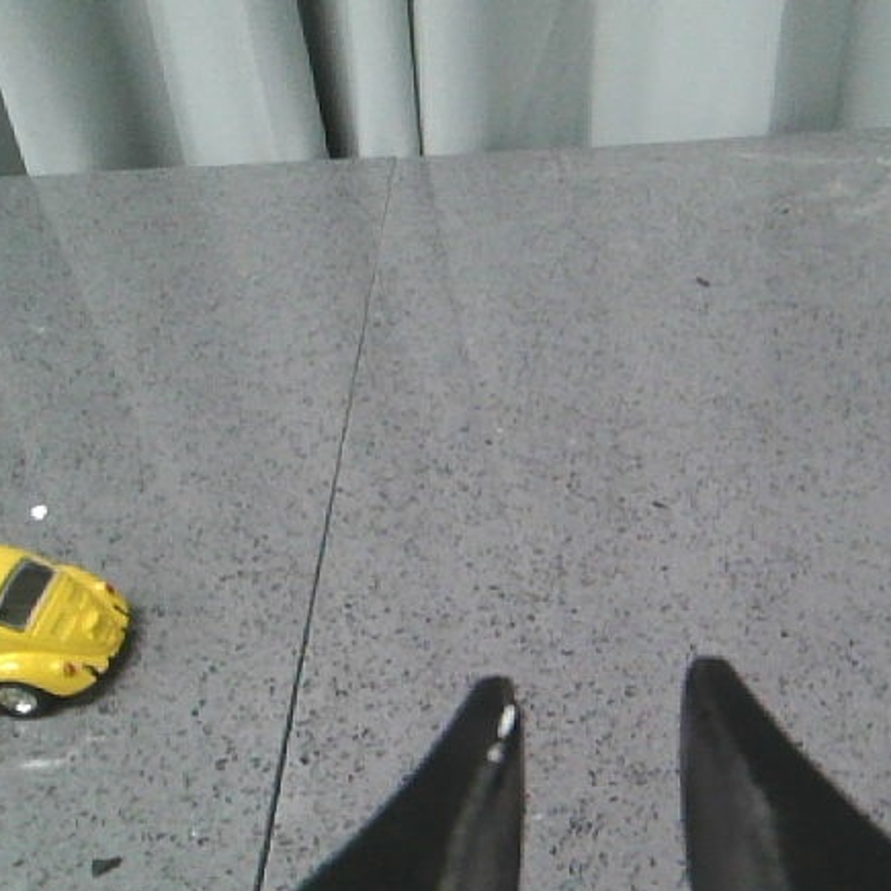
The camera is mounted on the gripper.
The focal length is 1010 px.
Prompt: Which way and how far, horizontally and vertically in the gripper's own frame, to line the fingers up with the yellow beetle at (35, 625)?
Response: 16.9 cm to the left; 7.9 cm down

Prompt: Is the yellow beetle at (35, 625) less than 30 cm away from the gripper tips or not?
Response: yep

